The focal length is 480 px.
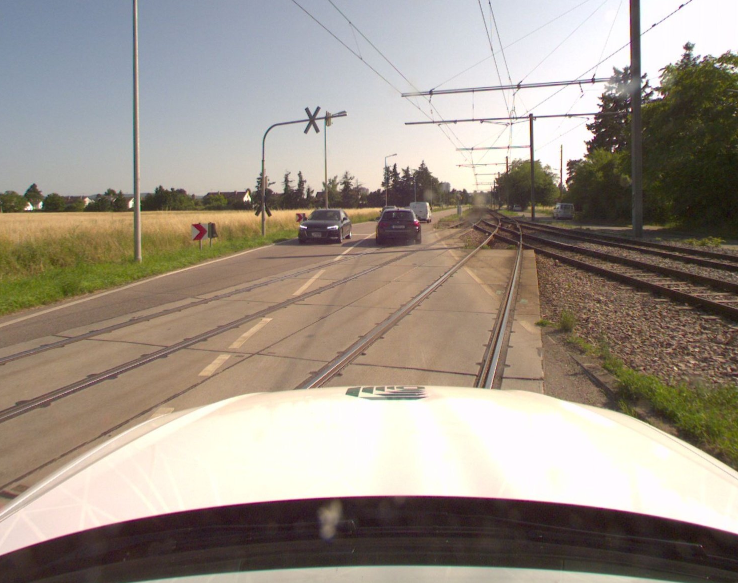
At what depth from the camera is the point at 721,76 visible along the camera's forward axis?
2479 centimetres

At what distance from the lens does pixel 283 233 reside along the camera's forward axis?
2449 cm

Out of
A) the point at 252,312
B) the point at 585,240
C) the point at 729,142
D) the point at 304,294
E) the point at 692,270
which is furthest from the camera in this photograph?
the point at 729,142

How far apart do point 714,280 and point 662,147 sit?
20781 millimetres

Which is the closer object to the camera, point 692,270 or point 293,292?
point 293,292

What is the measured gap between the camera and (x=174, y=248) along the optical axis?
1506cm

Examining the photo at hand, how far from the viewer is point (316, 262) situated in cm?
1364

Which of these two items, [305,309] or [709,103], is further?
[709,103]

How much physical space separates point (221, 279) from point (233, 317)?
3885 millimetres

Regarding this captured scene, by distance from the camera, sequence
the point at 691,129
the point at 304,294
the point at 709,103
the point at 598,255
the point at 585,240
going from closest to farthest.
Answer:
the point at 304,294, the point at 598,255, the point at 585,240, the point at 709,103, the point at 691,129

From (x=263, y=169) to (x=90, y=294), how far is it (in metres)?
14.3

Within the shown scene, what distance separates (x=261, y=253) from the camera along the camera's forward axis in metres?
16.1

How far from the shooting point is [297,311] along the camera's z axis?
7306 millimetres

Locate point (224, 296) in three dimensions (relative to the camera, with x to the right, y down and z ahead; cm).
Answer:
(-251, 6, 865)

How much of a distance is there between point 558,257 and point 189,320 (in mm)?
11643

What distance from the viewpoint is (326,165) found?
3589cm

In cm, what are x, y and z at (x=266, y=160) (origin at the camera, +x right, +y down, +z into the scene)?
(-488, -611, 2220)

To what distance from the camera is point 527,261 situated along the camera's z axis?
42.6ft

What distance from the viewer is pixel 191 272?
1144 centimetres

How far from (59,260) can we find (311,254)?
700 centimetres

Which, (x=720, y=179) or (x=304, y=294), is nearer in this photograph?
(x=304, y=294)

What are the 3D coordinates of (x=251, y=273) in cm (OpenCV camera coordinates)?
(-272, -45, 1134)

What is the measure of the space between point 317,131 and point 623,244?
13.4 meters
